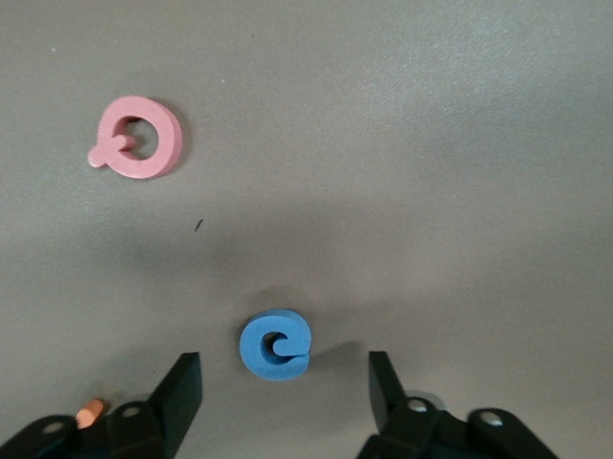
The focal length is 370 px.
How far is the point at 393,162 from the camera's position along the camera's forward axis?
0.153 metres

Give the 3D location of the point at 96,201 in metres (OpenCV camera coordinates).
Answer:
(-0.094, -0.013, 0.162)

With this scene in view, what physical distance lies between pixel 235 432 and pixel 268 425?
0.017 m

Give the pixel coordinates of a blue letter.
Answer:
(276, 344)

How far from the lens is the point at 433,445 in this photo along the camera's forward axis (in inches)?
3.86

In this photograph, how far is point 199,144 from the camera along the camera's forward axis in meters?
0.156

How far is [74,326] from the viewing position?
0.174 metres

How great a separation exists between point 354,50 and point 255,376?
0.150 meters

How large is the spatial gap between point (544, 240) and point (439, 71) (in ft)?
0.275

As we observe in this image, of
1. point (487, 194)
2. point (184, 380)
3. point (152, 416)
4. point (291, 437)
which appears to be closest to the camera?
point (152, 416)

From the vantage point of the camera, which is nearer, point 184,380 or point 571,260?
point 184,380

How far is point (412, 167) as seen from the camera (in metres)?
0.154

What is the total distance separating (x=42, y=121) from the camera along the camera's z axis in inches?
6.18

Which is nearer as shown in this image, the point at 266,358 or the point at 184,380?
the point at 184,380

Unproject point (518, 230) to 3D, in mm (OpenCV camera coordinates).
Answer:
(89, 0, 156)

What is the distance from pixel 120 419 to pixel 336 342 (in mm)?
93

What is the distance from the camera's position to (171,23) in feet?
0.484

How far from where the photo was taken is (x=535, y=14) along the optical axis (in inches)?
5.55
